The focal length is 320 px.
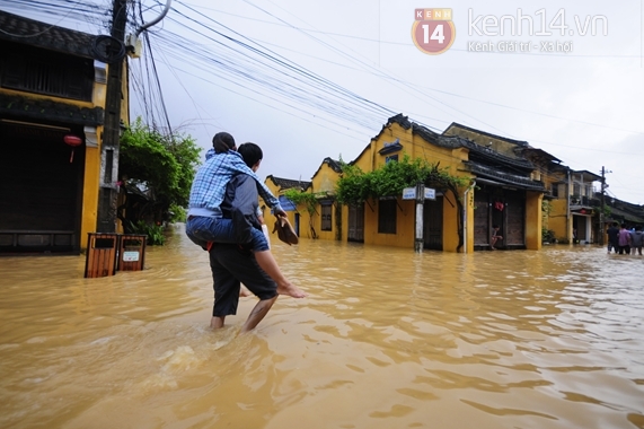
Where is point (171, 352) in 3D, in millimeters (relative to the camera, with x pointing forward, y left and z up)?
(2142, 995, -916)

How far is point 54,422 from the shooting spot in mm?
1372

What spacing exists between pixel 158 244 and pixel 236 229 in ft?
37.7

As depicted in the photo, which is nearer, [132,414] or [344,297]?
[132,414]

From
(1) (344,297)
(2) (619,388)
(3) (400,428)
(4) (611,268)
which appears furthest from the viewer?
(4) (611,268)

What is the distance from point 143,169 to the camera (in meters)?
10.2

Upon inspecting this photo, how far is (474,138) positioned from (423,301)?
20.5 metres

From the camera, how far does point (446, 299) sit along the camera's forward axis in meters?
4.02

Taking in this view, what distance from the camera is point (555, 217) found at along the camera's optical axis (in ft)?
86.0

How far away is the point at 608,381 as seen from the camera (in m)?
1.93

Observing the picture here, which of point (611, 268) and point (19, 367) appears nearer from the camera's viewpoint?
point (19, 367)

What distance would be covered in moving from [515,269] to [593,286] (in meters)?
2.24

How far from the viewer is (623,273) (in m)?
7.11

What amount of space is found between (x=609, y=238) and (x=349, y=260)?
13.8 m

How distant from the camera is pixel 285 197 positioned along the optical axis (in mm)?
22621

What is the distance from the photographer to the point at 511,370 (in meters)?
2.03

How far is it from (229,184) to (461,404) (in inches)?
76.2

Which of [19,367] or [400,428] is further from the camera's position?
[19,367]

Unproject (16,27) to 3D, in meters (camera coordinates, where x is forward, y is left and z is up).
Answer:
(7.80, 7.44, 4.55)

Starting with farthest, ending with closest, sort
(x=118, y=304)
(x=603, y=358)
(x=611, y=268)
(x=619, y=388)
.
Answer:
(x=611, y=268)
(x=118, y=304)
(x=603, y=358)
(x=619, y=388)

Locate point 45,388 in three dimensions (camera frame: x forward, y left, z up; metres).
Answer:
(1.65, 1.41, -0.89)

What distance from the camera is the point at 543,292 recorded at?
465 centimetres

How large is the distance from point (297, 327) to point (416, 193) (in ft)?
34.5
